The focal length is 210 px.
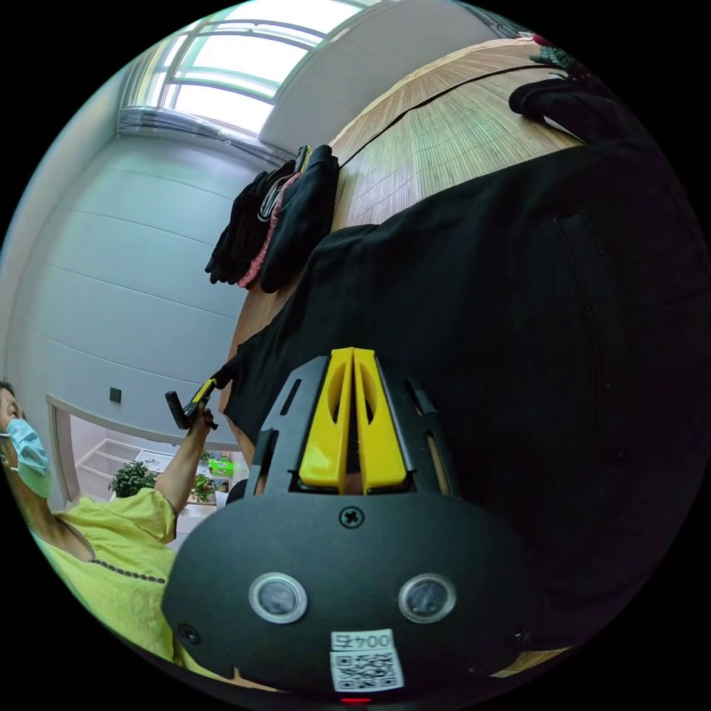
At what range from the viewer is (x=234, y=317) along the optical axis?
146.1cm

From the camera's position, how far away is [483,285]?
115 mm

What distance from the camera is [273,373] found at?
12.80 inches

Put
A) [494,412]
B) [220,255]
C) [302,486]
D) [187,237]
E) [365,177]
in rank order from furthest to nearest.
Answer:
[187,237]
[220,255]
[365,177]
[494,412]
[302,486]

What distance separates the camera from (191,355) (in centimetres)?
124.2

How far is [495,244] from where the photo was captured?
11.1 cm

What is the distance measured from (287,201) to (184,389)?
1.437 metres

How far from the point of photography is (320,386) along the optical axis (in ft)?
0.309

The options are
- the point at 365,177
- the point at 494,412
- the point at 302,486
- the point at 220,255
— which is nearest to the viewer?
the point at 302,486

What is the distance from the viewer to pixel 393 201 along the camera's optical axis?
22.5cm

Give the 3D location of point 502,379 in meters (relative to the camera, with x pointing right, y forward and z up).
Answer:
(0.080, 0.099, -0.010)

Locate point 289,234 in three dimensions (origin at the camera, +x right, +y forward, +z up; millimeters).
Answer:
(-129, 340, 243)

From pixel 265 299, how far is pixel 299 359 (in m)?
0.464

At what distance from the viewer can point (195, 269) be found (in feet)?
4.147

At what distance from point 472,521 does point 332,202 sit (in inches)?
20.30

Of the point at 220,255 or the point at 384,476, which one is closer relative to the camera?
the point at 384,476

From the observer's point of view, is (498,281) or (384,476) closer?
(384,476)

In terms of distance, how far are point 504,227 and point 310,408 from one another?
0.551 feet

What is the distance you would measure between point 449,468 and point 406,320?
12.1cm

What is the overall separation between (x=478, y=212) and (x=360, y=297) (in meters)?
0.134

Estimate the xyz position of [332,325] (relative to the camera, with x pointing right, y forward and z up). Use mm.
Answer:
(-29, 231, 41)

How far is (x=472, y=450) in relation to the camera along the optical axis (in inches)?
3.96

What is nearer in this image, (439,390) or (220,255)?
(439,390)
